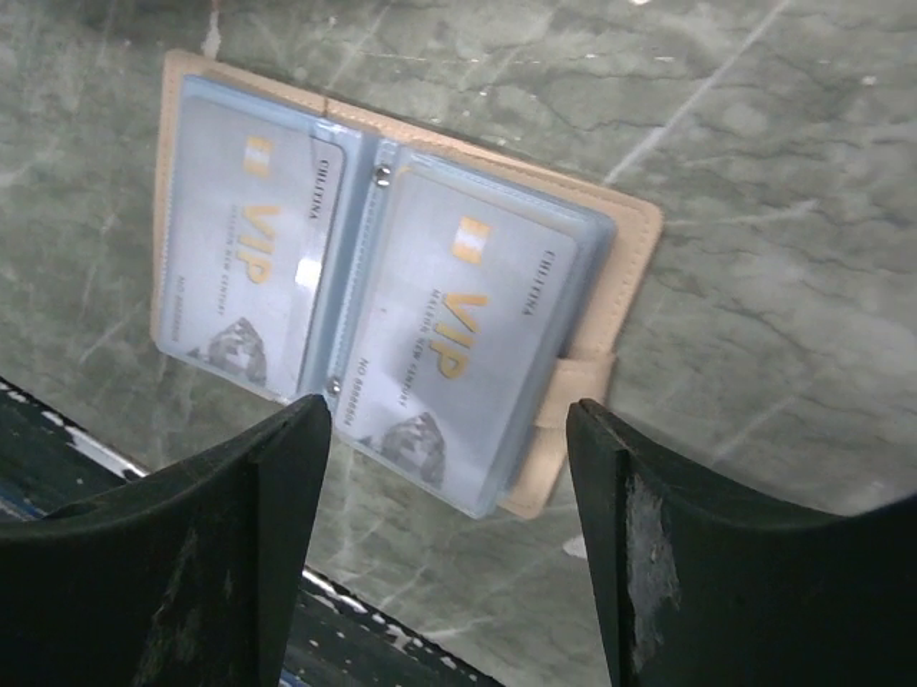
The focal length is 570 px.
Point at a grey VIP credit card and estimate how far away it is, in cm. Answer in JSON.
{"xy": [255, 185], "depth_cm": 17.6}
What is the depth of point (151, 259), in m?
0.206
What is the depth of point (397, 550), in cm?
20.9
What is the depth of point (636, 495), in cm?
8.7
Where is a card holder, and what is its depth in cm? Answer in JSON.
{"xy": [383, 301], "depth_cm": 17.0}
